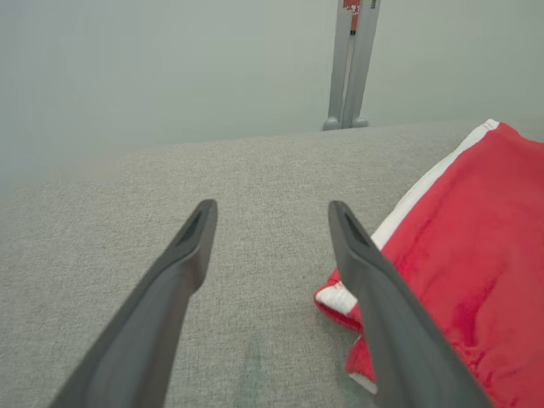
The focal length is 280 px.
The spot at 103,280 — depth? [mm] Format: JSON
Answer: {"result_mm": 204}
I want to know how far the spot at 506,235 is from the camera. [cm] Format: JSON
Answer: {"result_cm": 19.7}
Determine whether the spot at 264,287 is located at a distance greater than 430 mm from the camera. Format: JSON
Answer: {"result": false}
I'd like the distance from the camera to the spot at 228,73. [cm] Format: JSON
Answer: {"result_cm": 58.1}
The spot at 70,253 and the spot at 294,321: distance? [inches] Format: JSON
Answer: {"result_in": 7.6}
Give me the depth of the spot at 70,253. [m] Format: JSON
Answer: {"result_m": 0.226}
